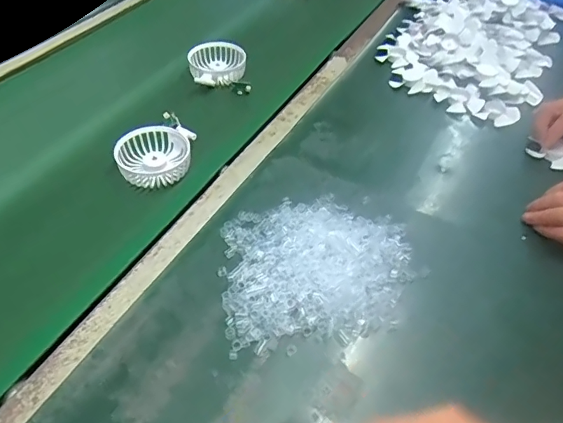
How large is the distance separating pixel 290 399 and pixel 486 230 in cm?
30.1

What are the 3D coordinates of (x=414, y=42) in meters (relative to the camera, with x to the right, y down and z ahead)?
(0.228, -0.290, 0.798)

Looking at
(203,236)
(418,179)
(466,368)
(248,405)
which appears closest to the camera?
(248,405)

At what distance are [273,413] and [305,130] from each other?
15.19 inches

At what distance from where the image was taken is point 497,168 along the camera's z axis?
608mm

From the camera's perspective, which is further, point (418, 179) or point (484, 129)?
point (484, 129)

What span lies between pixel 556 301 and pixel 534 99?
14.61 inches

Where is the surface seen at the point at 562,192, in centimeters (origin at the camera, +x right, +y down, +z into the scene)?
(30.6, -2.1, 50.6)

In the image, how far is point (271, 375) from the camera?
0.40 m

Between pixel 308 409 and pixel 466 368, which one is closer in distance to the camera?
pixel 308 409

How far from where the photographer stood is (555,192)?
511 millimetres

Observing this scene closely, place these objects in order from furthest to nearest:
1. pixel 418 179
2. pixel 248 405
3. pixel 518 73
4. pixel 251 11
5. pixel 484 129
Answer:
pixel 251 11 → pixel 518 73 → pixel 484 129 → pixel 418 179 → pixel 248 405

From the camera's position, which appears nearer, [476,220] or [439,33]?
[476,220]

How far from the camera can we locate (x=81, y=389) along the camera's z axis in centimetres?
38.2

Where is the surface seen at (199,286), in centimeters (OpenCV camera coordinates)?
(-8.1, 7.4, 45.8)

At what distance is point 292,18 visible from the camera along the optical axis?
0.93 meters

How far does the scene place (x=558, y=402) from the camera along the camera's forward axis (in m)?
0.41

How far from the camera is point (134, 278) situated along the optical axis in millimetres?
463

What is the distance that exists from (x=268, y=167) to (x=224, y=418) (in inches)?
11.84

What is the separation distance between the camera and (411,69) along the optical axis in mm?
744

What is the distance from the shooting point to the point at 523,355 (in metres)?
0.43

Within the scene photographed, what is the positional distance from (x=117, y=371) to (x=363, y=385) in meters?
0.21

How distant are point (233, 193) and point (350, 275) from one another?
175 mm
